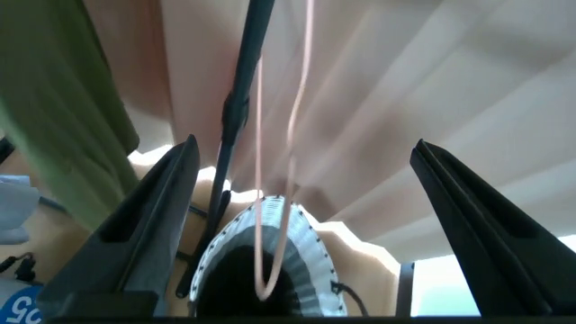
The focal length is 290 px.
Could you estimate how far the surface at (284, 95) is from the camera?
roughly 599 mm

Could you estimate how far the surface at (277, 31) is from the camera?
roughly 468 mm

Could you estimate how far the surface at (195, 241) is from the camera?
roughly 990 mm

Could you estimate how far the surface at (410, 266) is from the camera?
roughly 1143 mm

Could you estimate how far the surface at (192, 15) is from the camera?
roughly 462 mm

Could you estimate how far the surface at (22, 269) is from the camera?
roughly 798 mm

